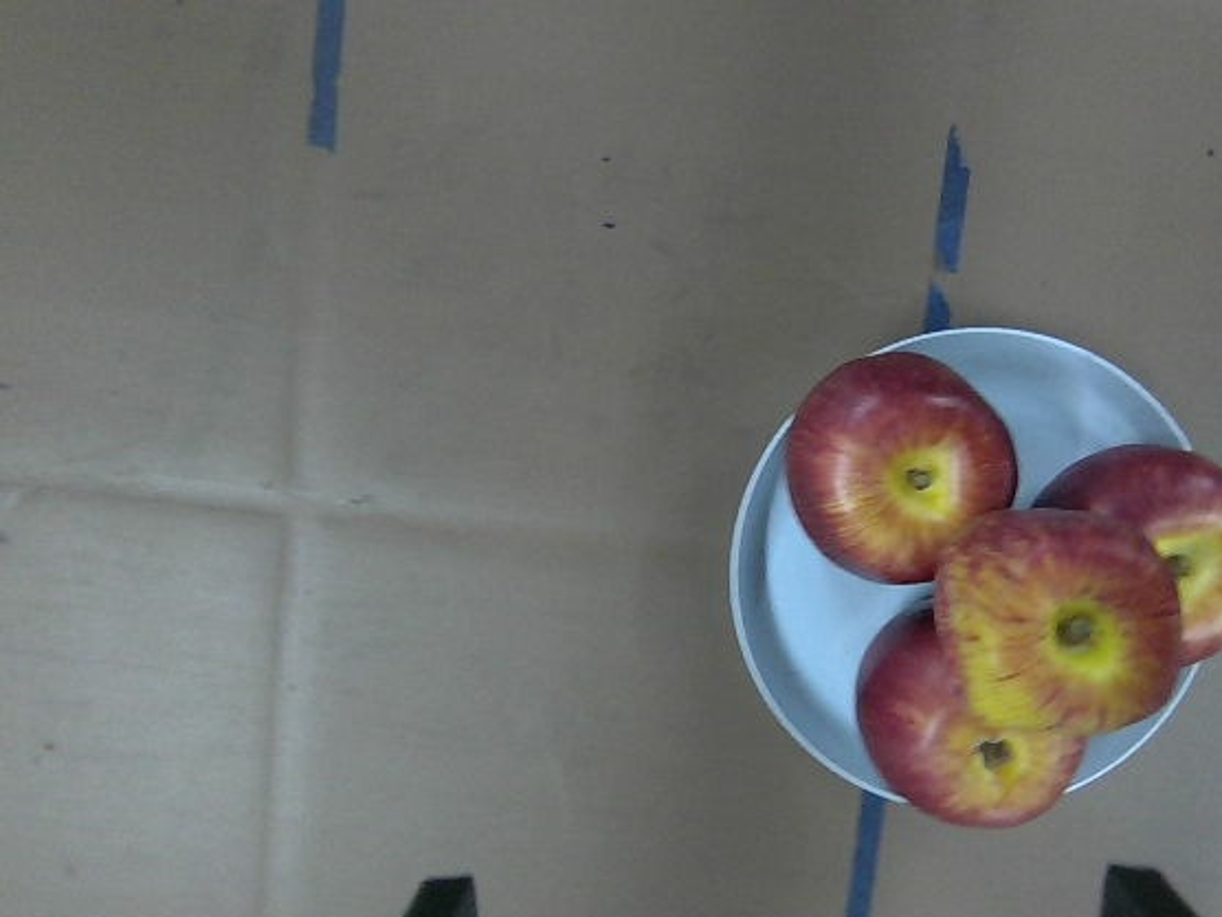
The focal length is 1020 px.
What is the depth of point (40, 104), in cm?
37.2
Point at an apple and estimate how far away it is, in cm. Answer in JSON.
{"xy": [902, 451], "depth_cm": 32.1}
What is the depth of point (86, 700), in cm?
40.1
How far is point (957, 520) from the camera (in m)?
0.326
